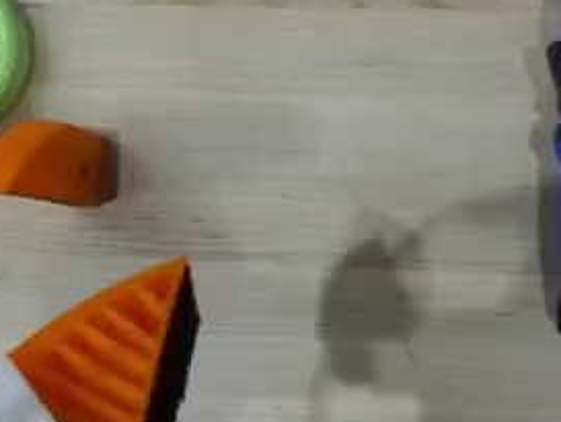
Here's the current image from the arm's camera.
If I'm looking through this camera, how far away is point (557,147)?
Approximately 13.8 inches.
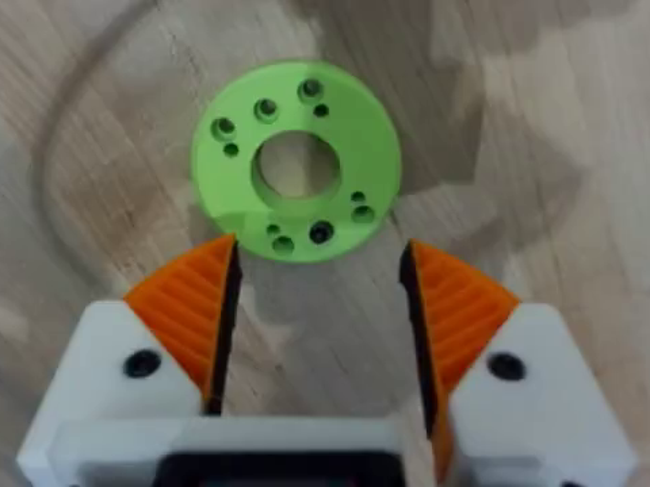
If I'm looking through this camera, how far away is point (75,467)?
Approximately 4.6 inches.
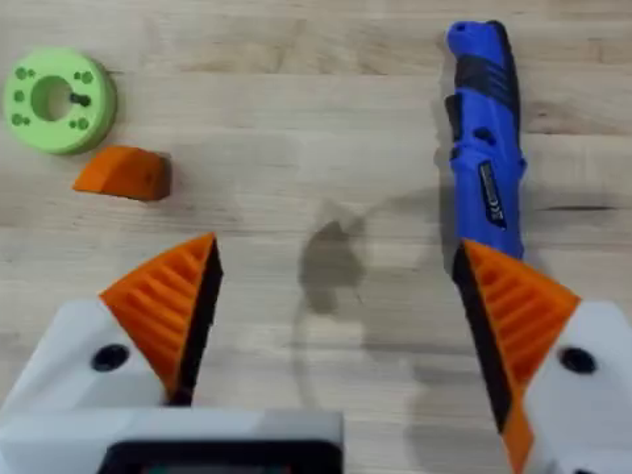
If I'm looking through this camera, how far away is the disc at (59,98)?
Approximately 16.5 inches.
